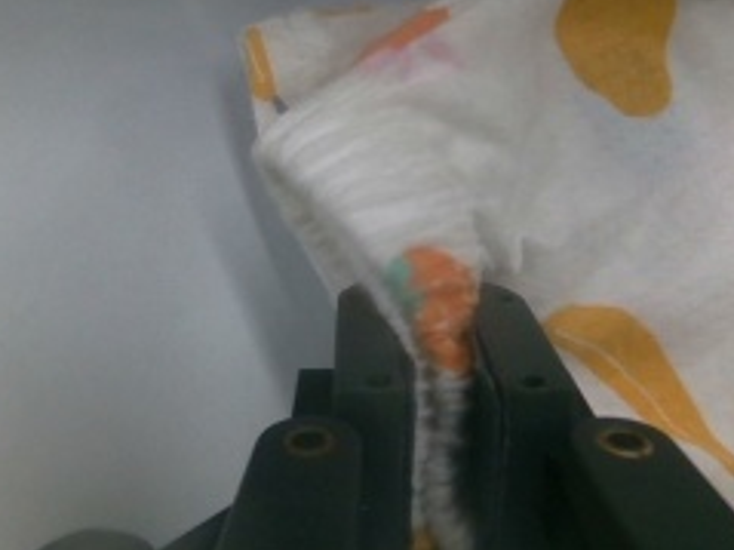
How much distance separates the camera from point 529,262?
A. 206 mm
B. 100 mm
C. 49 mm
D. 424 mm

B. 100 mm

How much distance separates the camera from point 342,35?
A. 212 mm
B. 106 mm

B. 106 mm

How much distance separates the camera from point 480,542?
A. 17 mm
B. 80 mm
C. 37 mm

B. 80 mm

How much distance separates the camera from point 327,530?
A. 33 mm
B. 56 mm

B. 56 mm

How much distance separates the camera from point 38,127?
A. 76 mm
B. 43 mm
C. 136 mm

C. 136 mm

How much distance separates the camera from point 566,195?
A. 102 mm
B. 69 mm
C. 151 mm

A. 102 mm

